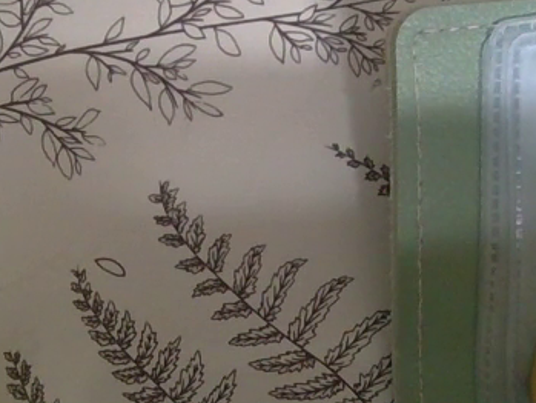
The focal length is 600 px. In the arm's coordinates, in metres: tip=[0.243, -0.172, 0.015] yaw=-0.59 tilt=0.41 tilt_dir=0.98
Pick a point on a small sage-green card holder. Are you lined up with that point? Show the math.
Small sage-green card holder: at (443, 39)
Spot straight below the gripper: (236, 353)
Gap right in the image ≈ 0.031 m
Gap up in the image ≈ 0.049 m
Image right, in the arm's axes = (cos(yaw), sin(yaw)) = (cos(-0.59), sin(-0.59)) = (0.831, -0.556)
Image up, in the arm's axes = (-sin(yaw), cos(yaw)) = (0.556, 0.831)
Move = gap right * image right + gap up * image up = 0.031 * (0.831, -0.556) + 0.049 * (0.556, 0.831) = (0.053, 0.023) m
New position = tip + move = (0.243, -0.172) + (0.053, 0.023) = (0.296, -0.149) m
Distance to move = sqrt(0.053^2 + 0.023^2) = 0.058 m
Lined up (within 0.02 m)? 0.058 >= 0.02, so no
